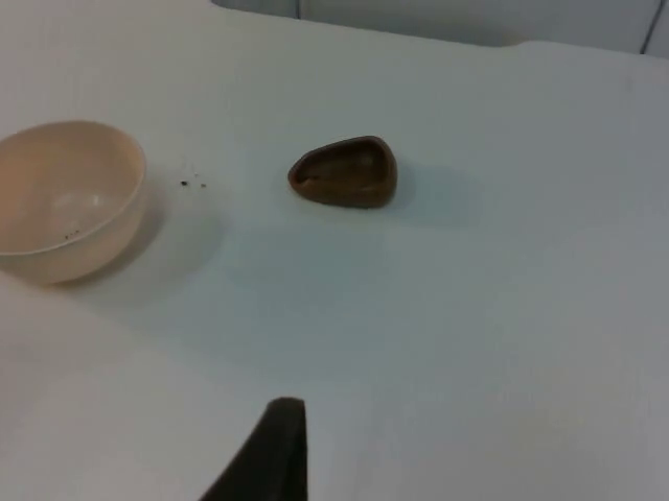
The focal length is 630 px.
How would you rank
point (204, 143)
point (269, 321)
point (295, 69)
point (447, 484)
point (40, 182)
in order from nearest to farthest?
point (447, 484), point (269, 321), point (40, 182), point (204, 143), point (295, 69)

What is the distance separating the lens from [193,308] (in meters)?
0.484

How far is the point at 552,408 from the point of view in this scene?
0.418 m

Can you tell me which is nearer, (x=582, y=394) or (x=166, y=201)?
(x=582, y=394)

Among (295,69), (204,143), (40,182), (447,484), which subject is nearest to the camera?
(447,484)

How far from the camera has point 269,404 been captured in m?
0.427

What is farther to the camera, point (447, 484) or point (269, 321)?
point (269, 321)

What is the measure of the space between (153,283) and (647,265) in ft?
1.258

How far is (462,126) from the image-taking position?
0.617m

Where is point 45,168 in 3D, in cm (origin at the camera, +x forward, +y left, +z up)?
(54.0, 24.2, 8.4)

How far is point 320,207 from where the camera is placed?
1.808 feet

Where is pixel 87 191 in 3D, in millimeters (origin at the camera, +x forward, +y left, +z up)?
(555, 213, 67)

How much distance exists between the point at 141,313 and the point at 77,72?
0.357 m

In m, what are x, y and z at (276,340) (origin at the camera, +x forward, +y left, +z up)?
(0.461, 0.041, -0.052)

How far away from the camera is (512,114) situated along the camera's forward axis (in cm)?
62.7

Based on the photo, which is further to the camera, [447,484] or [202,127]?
[202,127]

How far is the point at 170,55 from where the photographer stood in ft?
2.353

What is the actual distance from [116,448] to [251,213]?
0.733 ft

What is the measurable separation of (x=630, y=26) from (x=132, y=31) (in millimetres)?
553

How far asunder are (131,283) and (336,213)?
177 mm

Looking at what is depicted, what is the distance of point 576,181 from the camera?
0.561m

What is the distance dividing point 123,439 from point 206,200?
0.741 feet

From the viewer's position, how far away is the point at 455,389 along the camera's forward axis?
43.0cm
